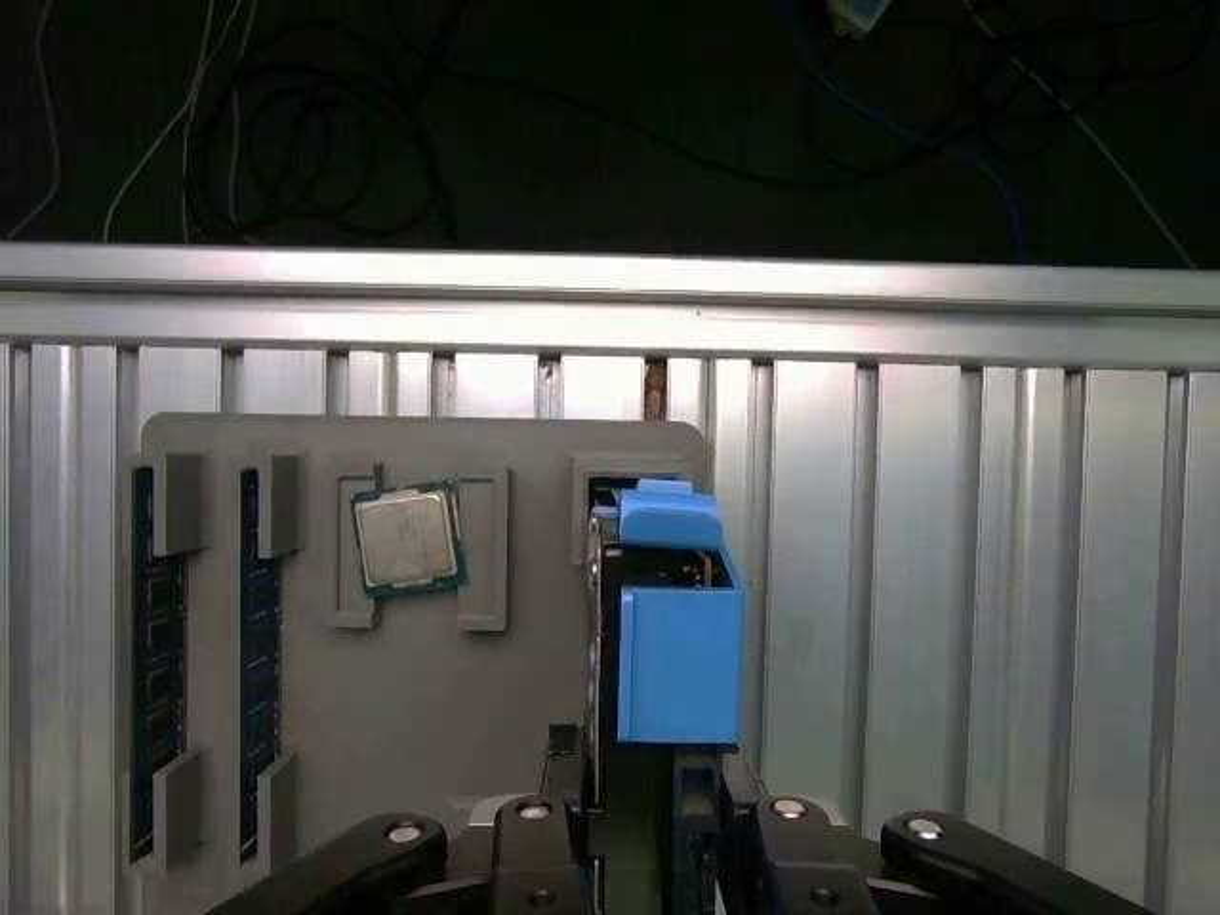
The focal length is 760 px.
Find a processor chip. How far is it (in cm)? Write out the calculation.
Position in the image: (408, 538)
Opposite edges: (402, 489), (416, 589)
Apparent span = √((416 - 402)² + (589 - 489)²) = 101 px
True span ≈ 3.6 cm
Distance from the camera = focal length · true span / apparent span = 760 · 3.6 / 101 = 27.1 cm
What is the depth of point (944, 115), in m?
1.072
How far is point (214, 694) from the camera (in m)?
0.275
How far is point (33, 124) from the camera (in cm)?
109.7
